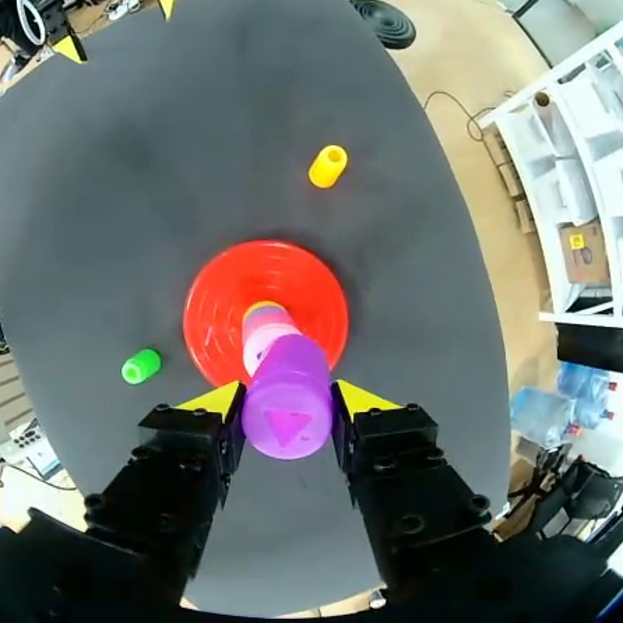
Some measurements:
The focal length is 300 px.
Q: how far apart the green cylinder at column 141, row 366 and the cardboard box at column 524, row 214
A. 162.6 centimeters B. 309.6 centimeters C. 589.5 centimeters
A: A.
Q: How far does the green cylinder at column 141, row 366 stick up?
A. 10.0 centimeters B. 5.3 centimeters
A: B.
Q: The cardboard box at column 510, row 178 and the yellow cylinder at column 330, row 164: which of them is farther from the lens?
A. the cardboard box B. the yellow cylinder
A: A.
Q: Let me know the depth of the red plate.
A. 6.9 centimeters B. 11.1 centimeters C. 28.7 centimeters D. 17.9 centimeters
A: C.
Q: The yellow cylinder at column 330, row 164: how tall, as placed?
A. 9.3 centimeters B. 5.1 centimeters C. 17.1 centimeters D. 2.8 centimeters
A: B.
